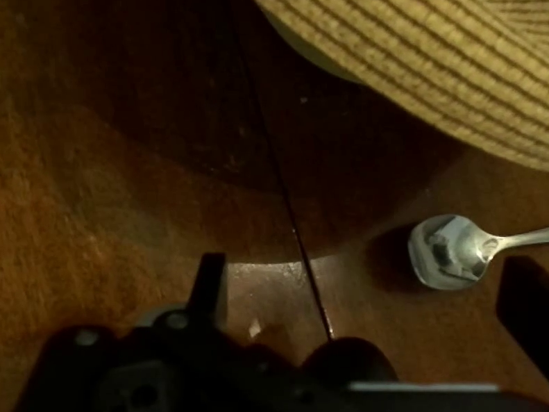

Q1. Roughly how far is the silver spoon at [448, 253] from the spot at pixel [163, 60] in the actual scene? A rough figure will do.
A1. Best guess: 17 cm.

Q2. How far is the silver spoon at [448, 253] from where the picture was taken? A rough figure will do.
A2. It's roughly 25 cm from the lens.

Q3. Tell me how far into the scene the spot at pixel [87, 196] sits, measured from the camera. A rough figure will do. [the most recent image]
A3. I'd say 22 cm.

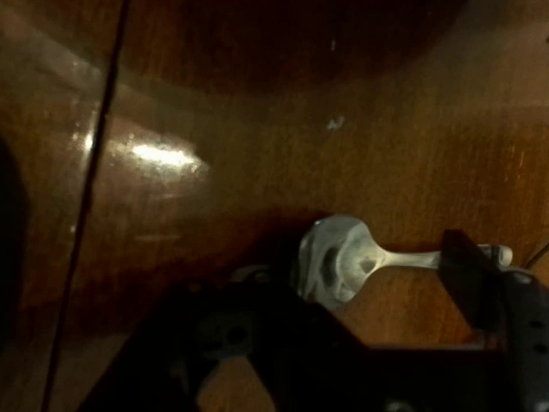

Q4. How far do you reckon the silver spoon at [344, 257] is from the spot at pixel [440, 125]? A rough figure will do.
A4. Just about 11 cm.

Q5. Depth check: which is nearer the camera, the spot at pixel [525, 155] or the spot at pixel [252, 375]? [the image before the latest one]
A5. The spot at pixel [252, 375] sits closer.

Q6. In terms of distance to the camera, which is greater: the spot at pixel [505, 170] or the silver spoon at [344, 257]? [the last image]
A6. I think the spot at pixel [505, 170].

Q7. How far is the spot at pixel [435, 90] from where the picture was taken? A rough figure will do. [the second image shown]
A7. Depth: 22 cm.

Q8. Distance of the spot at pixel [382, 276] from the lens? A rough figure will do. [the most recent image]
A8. I'd estimate 21 cm.

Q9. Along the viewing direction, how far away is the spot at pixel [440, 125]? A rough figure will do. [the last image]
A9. The depth is 23 cm.

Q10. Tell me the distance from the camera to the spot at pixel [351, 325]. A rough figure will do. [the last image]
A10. Somewhere near 20 cm.

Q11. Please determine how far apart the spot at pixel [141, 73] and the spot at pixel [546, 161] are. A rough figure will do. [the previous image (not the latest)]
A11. Estimated: 17 cm.

